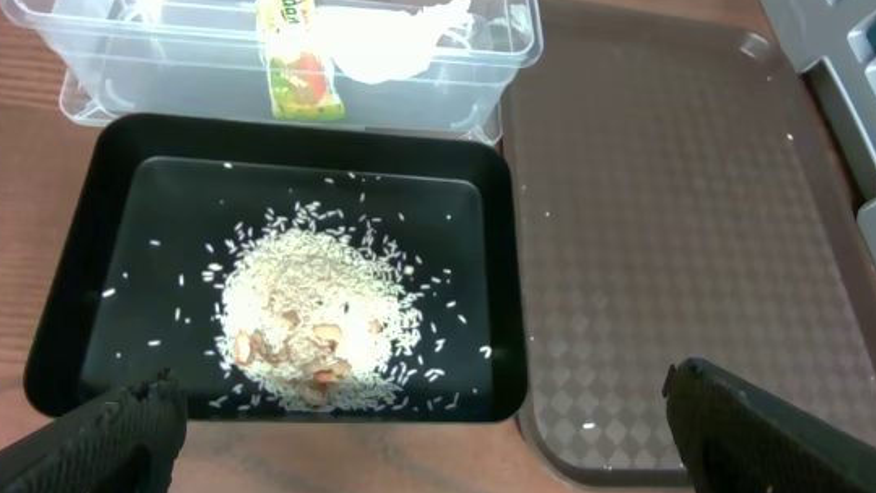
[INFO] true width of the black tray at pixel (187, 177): 7.4 in.
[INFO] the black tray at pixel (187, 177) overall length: 10.9 in.
